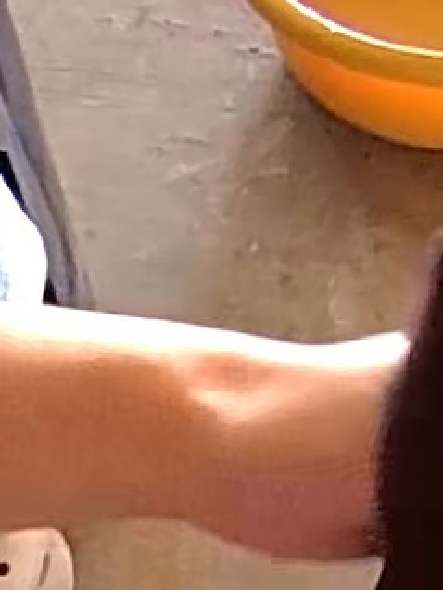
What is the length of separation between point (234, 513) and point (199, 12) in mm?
842

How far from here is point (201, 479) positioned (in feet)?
0.813

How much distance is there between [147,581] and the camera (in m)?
0.720

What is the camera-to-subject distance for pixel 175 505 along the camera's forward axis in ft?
0.845

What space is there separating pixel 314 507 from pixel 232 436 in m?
0.022

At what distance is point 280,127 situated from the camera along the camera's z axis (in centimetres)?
94.1

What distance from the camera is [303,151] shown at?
0.938 metres

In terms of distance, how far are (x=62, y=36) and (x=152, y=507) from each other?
0.843 m

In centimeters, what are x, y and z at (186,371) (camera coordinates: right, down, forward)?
(-0.7, 1.7, 24.9)

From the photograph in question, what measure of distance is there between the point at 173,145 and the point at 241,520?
0.742 meters

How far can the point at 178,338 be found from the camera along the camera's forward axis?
0.846ft

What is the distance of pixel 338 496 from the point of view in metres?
0.232

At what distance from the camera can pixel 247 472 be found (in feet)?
0.789

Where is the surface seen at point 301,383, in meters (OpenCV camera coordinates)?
(0.016, 0.018, 0.228)

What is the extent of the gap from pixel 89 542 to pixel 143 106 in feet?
1.333

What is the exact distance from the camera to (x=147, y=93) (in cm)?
99.4

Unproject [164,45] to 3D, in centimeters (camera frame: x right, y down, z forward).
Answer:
(-5.0, -21.8, 101.2)
